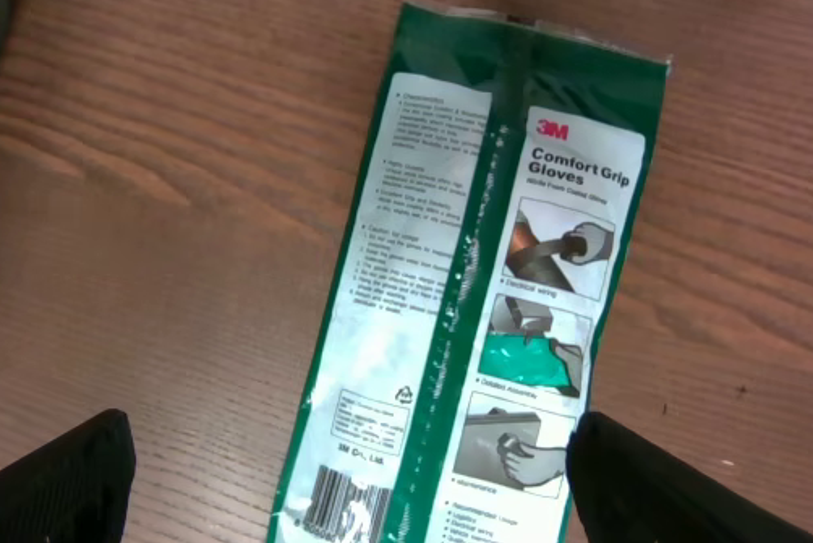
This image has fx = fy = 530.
In its own camera frame, must the tool tip rise or drop to point straight at the package seen at (515,123)?

up

side-to-side offset of the package seen at (515,123) from fingertips
(Unit: inches) Digits only. Positive means right.

3.3

Project the fingertip-to-package seen at (515,123) vector onto the approach axis: how long is it, in inches? Digits only.

7.4

